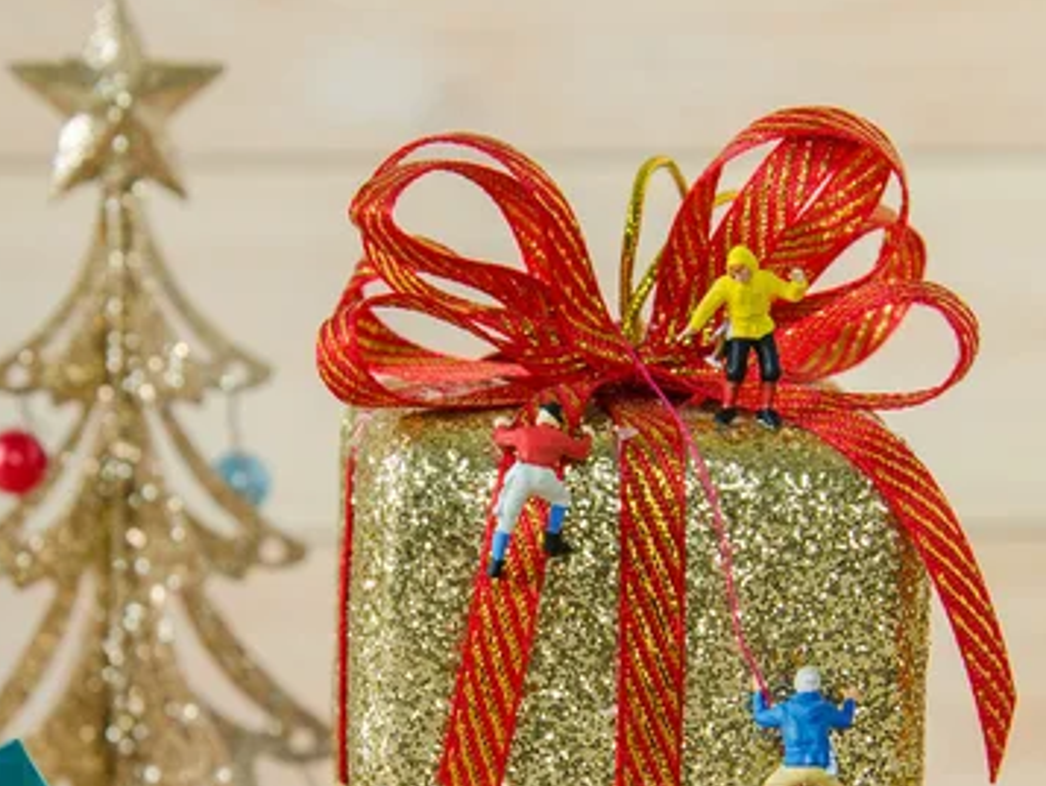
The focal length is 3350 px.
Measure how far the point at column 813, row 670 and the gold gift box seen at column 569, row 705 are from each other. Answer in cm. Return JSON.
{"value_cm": 2.7}
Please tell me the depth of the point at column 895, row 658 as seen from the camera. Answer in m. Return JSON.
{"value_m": 0.371}
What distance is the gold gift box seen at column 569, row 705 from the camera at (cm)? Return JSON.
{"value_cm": 37.1}
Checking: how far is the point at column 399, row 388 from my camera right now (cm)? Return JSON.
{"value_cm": 39.0}
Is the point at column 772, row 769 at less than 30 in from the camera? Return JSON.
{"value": true}
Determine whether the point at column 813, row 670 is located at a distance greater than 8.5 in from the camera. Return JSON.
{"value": true}
